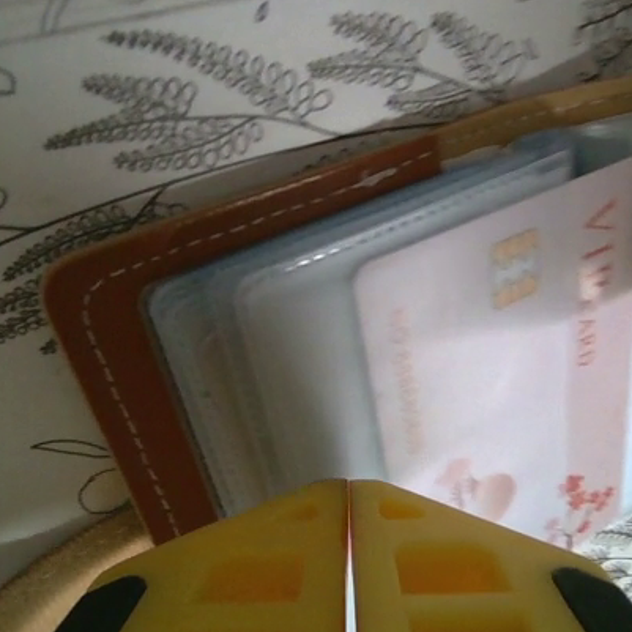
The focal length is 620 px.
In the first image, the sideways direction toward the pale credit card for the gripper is right.
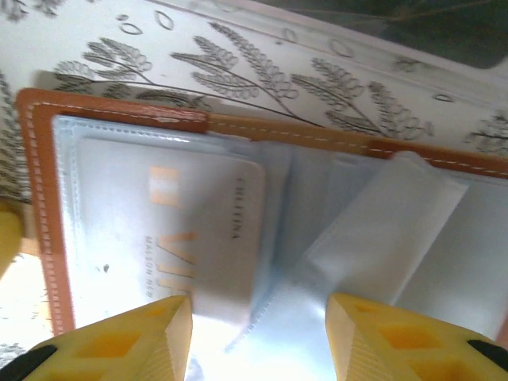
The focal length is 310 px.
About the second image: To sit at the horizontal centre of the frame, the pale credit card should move right.
